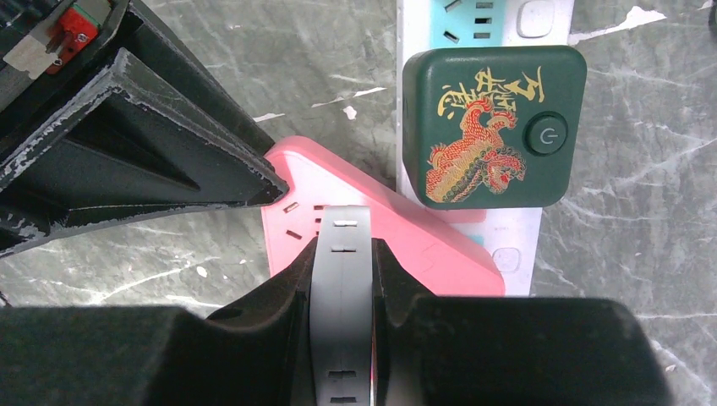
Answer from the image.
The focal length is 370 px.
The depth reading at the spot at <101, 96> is 4 inches.
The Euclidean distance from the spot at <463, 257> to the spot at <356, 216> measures 3 inches.
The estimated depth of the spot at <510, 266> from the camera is 8 inches.
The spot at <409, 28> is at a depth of 7 inches.
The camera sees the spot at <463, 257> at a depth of 7 inches.
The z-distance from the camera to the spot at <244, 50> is 8 inches.
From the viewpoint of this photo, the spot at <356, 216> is 5 inches away.
